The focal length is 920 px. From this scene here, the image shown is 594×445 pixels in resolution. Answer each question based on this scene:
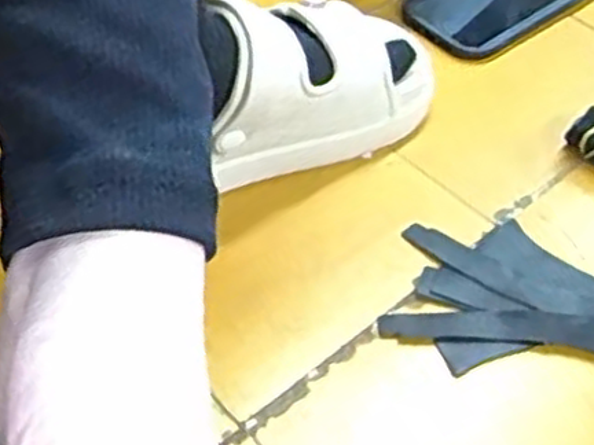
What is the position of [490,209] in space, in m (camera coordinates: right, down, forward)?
(0.118, -0.008, 0.562)

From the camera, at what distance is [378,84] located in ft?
1.83

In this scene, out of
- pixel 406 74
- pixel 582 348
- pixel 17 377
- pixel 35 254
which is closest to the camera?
pixel 17 377

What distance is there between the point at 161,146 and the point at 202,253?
29 millimetres

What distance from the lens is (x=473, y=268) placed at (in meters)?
0.53

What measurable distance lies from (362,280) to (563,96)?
21.4 cm

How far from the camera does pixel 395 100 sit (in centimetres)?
57.8

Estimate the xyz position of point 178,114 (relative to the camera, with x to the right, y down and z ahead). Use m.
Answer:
(-0.030, -0.027, 0.230)

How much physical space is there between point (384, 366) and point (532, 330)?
8.4cm

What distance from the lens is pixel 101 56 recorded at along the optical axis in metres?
0.23

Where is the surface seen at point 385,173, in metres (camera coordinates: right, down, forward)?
(0.056, -0.031, 0.581)

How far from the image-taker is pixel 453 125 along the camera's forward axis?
0.61 m

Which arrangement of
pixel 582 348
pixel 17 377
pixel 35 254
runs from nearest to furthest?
pixel 17 377, pixel 35 254, pixel 582 348

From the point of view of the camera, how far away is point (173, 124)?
22.9cm

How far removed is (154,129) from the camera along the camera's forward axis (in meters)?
0.23

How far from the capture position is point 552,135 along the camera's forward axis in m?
0.60

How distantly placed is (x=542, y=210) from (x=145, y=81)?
38.2 cm

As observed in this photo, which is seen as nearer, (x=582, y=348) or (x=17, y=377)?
(x=17, y=377)

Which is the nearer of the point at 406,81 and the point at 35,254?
the point at 35,254

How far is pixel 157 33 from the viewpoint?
234 millimetres

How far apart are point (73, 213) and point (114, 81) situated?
0.04 meters

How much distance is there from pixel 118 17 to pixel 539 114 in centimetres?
44.2
